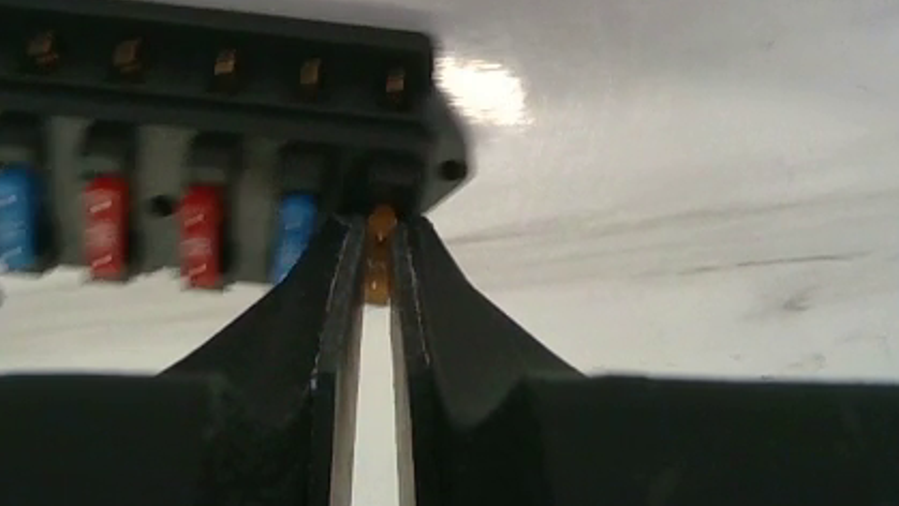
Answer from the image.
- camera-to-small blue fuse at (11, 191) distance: 138 millimeters
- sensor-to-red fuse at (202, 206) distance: 140 millimeters
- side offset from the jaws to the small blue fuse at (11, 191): left: 57 millimeters
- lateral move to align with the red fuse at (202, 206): left: 26 millimeters
